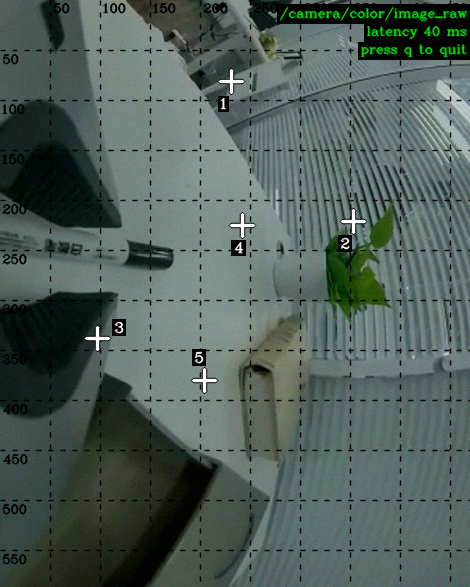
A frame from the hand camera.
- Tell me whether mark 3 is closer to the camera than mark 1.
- yes
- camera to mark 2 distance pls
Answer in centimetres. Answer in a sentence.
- The distance between the lens and mark 2 is 49.6 cm.
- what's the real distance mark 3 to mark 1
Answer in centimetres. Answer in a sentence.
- As the crow flies, mark 3 to mark 1 is 103.8 cm.
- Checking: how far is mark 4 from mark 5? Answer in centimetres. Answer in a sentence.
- The distance separating mark 4 and mark 5 is roughly 20.5 cm.
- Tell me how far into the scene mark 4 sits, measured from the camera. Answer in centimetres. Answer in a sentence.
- The camera sees mark 4 at a depth of 28.7 cm.
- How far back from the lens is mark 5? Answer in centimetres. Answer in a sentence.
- From the look of it, mark 5 is 19.6 cm from the camera.
